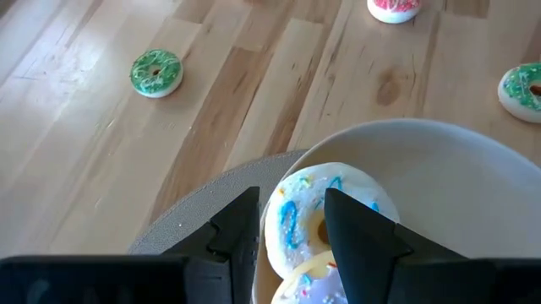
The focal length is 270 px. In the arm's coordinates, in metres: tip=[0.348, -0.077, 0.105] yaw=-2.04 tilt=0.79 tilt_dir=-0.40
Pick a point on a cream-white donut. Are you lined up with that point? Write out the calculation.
Cream-white donut: pixel (305, 210)
Spot straight below the gripper: (297, 226)
Error right in the picture ≈ 0.005 m
Error up in the picture ≈ 0.008 m
Picture right, in the arm's axes = (cos(yaw), sin(yaw)) = (cos(-2.04), sin(-2.04)) = (-0.452, -0.892)
Picture up, in the arm's axes = (-sin(yaw), cos(yaw)) = (0.892, -0.452)
Move = error right * picture right + error up * picture up = 0.005 * (-0.452, -0.892) + 0.008 * (0.892, -0.452) = (0.005, -0.008) m
New position = tip + move = (0.348, -0.077) + (0.005, -0.008) = (0.353, -0.085) m
Length of the move = sqrt(0.005^2 + (-0.008)^2) = 0.009 m
Lined up (within 0.02 m)? 0.009 < 0.02, so yes
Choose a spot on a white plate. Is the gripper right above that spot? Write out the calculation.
White plate: pixel (457, 169)
Spot straight below the gripper: (297, 226)
Error right in the picture ≈ 0.113 m
Error up in the picture ≈ 0.042 m
Picture right, in the arm's axes = (cos(yaw), sin(yaw)) = (cos(-2.04), sin(-2.04)) = (-0.452, -0.892)
Picture up, in the arm's axes = (-sin(yaw), cos(yaw)) = (0.892, -0.452)
Move = error right * picture right + error up * picture up = 0.113 * (-0.452, -0.892) + 0.042 * (0.892, -0.452) = (-0.014, -0.120) m
New position = tip + move = (0.348, -0.077) + (-0.014, -0.120) = (0.334, -0.197) m
Length of the move = sqrt((-0.014)^2 + (-0.120)^2) = 0.121 m
Lined up (within 0.02 m)? 0.121 >= 0.02, so no
